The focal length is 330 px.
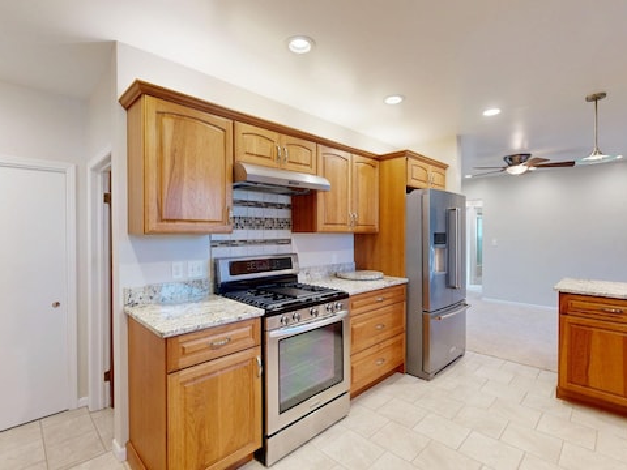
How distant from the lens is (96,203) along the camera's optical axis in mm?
2574

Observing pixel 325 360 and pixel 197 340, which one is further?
pixel 325 360

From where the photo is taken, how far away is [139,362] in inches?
73.1

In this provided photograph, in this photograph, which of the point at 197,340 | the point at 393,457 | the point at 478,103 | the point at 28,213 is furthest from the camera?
the point at 478,103

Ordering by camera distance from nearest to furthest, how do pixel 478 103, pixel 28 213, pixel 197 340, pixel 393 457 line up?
1. pixel 197 340
2. pixel 393 457
3. pixel 28 213
4. pixel 478 103

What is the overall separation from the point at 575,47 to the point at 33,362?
4356 mm

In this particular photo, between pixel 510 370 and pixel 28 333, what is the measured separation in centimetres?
428

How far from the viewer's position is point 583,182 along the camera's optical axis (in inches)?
218

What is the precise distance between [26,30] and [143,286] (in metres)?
1.58

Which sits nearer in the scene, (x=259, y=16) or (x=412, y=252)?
(x=259, y=16)

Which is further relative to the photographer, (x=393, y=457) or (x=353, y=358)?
(x=353, y=358)

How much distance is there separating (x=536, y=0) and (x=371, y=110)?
1.59m

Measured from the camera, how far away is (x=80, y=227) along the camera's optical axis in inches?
104

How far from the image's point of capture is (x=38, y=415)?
2.49m

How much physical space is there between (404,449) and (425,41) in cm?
257

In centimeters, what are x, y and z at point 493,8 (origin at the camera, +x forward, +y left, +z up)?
(173, -93, 118)

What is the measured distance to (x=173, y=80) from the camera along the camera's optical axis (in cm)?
222

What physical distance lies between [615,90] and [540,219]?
3.72 meters

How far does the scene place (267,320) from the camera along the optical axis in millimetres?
1942

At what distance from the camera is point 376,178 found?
3376 millimetres

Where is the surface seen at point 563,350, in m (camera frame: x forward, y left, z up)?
(2.68, -2.00, -0.93)

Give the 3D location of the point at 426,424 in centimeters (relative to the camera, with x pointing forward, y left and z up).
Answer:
(241, -82, -138)

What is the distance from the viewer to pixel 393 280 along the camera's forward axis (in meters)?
3.16
